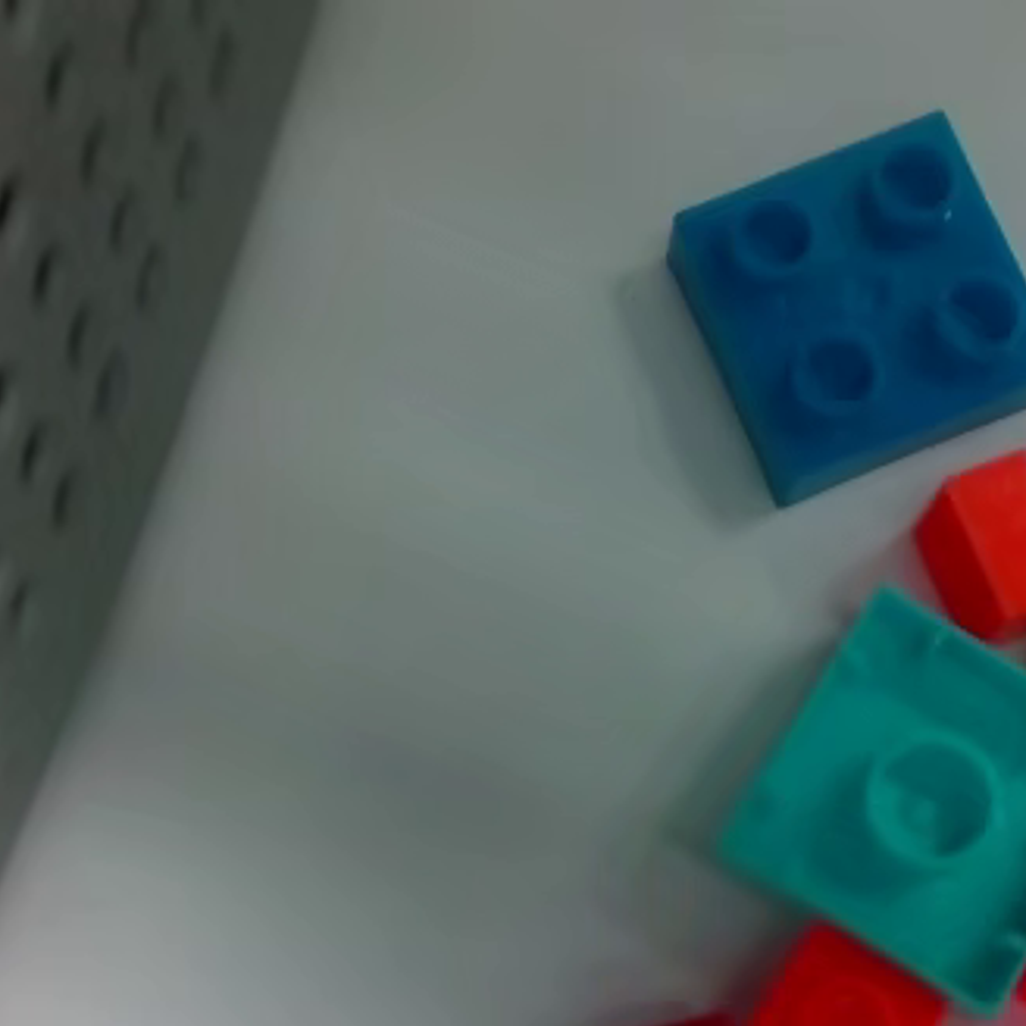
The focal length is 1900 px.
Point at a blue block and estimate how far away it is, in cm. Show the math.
Position in the image: (858, 298)
Edge pixels: (717, 365), (1010, 245)
Size in the image = √((1010 − 717)² + (365 − 245)²) = 317 px
Real size ≈ 3.2 cm
Distance from the camera = focal length × real size ÷ size in the image = 1900 × 3.2 ÷ 317 = 19.2 cm
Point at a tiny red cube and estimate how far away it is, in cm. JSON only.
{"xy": [1005, 539], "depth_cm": 18.5}
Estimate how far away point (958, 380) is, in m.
0.191
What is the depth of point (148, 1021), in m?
0.187
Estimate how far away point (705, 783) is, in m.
0.193
